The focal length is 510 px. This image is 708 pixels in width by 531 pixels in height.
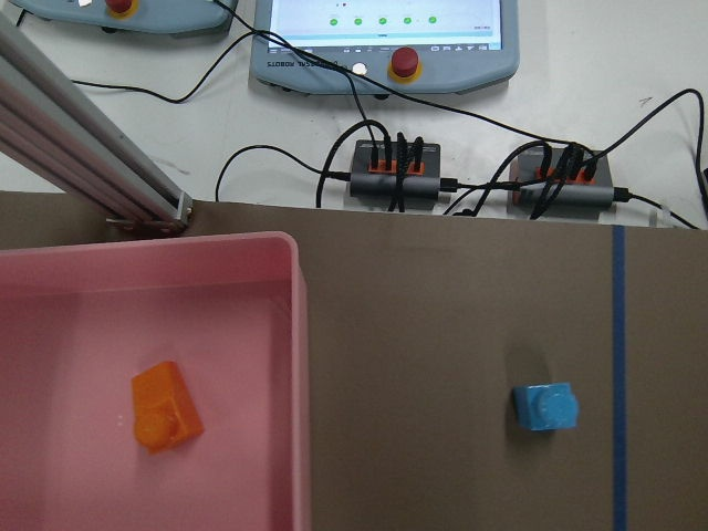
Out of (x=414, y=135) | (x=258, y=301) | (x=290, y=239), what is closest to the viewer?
(x=290, y=239)

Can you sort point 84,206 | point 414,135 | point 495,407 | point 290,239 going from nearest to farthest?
point 290,239 < point 495,407 < point 84,206 < point 414,135

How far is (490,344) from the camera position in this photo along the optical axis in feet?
1.370

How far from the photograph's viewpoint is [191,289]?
441 mm

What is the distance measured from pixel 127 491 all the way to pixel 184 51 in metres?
0.496

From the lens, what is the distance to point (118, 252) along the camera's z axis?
1.174ft

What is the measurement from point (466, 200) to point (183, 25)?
390 millimetres

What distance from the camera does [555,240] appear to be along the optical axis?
435 mm

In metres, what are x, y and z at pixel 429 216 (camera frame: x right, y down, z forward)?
(0.065, -0.042, 0.446)

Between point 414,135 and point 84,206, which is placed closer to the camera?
point 84,206

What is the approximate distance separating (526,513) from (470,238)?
22.0 cm

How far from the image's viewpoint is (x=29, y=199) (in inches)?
18.63

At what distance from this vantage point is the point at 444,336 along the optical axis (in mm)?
421

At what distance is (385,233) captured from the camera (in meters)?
0.445

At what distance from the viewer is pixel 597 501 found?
386 millimetres

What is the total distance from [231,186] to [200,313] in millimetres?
196

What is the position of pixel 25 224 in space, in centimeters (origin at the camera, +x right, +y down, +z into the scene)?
(-30.2, -3.7, 46.8)

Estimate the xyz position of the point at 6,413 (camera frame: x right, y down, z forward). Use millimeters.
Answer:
(-291, 124, 424)

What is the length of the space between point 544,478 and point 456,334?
0.126m

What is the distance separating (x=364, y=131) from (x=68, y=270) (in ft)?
1.117

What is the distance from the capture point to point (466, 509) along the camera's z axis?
389mm

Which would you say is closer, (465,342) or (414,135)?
(465,342)

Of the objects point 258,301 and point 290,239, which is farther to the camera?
point 258,301
